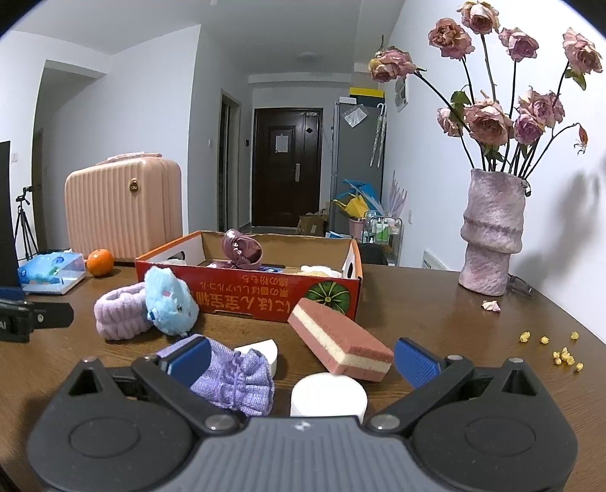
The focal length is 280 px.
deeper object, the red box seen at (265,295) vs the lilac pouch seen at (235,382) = red box
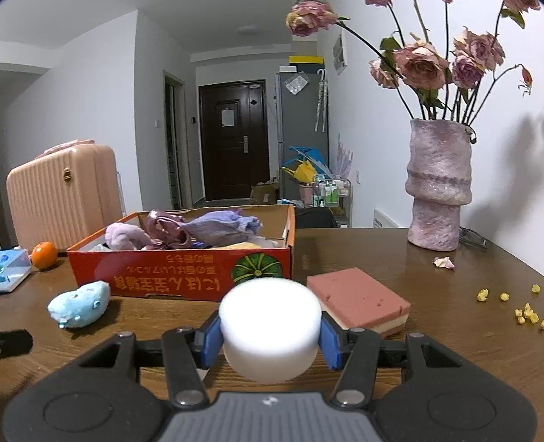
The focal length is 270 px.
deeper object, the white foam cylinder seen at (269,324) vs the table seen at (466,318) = table
